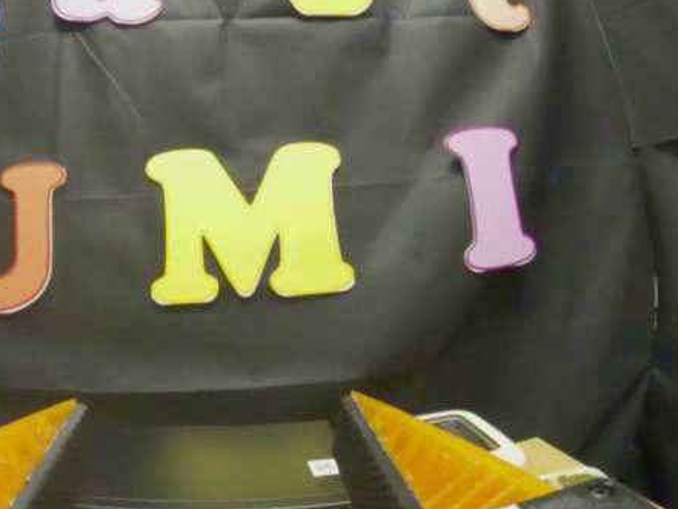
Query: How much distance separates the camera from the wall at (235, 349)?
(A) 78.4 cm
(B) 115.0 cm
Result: A
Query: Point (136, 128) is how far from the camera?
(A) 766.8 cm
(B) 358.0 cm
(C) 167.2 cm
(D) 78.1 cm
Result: D
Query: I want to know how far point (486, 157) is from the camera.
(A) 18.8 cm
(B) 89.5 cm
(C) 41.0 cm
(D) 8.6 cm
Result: B
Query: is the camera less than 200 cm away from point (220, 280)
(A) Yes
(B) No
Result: A
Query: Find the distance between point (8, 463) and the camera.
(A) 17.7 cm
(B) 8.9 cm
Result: B
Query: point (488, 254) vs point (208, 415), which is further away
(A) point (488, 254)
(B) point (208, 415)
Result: A
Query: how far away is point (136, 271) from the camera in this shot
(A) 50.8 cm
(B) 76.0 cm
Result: B
